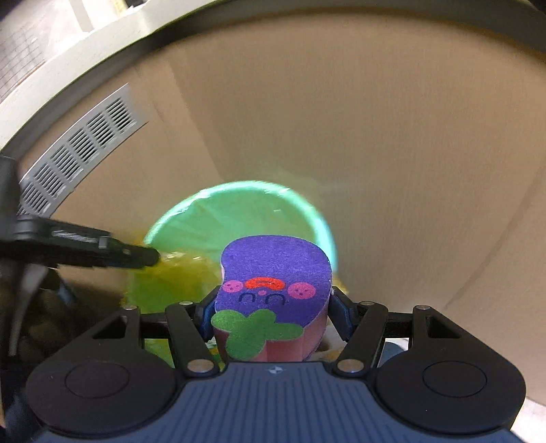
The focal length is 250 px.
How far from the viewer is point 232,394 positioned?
0.046m

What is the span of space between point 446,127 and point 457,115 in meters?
0.015

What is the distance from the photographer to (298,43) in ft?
0.616

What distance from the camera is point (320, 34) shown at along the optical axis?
16.6 cm

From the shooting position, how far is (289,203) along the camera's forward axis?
13.82 inches

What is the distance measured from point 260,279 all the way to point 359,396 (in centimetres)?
7.5

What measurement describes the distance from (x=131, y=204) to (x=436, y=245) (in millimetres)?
464

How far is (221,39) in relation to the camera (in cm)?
23.5

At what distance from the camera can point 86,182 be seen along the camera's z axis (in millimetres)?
315

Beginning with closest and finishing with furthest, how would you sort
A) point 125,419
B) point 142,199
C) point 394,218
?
point 125,419
point 394,218
point 142,199

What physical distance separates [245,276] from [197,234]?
13.75 inches

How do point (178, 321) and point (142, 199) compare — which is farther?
point (142, 199)

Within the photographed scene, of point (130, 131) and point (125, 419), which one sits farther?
point (130, 131)

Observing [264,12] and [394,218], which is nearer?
[264,12]

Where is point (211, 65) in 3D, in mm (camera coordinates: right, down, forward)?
(-85, -215, 278)

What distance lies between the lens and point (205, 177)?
0.487 m

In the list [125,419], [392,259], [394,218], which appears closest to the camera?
[125,419]

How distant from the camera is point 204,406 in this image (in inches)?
1.63

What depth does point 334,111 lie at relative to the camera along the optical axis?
0.227 m

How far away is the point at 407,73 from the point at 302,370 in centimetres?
20.0

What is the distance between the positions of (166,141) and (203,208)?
13.8cm

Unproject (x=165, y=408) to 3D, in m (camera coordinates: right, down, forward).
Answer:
(-0.022, 0.037, 0.038)

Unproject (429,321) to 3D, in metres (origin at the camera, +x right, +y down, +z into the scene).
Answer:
(0.055, 0.034, 0.075)
